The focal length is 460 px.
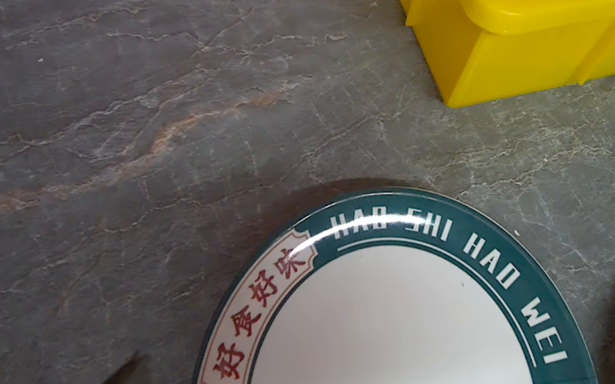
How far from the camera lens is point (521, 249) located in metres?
0.234

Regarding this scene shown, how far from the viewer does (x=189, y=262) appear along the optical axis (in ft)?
0.821

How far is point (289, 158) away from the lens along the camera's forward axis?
0.894 ft

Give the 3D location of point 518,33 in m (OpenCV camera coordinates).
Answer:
(0.101, -0.071, 0.200)

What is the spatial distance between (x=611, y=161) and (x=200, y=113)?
0.862ft

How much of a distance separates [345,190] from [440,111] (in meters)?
0.082

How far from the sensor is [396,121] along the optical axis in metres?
0.283

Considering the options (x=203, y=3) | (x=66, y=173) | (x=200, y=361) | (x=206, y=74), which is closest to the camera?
(x=200, y=361)

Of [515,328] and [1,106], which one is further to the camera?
[1,106]

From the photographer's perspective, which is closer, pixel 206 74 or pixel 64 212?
pixel 64 212

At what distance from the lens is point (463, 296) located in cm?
23.7

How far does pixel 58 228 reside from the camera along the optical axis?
25.7cm

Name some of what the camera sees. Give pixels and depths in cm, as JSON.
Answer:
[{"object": "yellow bin", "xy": [544, 47], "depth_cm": 23.3}, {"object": "table", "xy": [14, 33], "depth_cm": 30.2}]

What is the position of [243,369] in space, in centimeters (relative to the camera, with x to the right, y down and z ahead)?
(-2.5, 7.1, 22.1)

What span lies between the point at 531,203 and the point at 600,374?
0.089 metres

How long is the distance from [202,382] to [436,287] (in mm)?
115

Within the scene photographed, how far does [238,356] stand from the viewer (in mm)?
222

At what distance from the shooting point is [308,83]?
11.53 inches
